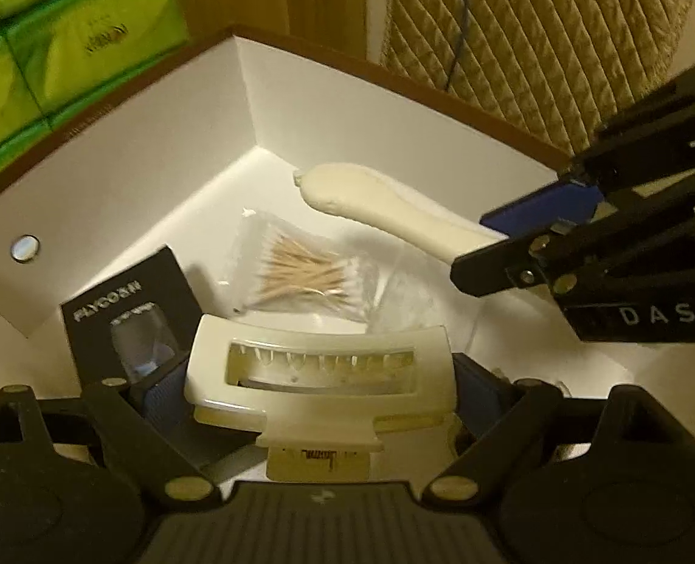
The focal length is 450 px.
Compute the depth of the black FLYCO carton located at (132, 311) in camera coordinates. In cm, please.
22.8cm
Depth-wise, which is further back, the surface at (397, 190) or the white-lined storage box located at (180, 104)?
the white-lined storage box located at (180, 104)
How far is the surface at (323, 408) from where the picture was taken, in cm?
13.3cm
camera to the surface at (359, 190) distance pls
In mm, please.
192mm
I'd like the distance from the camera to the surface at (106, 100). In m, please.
0.228m
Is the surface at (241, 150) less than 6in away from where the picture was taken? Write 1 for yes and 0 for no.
0
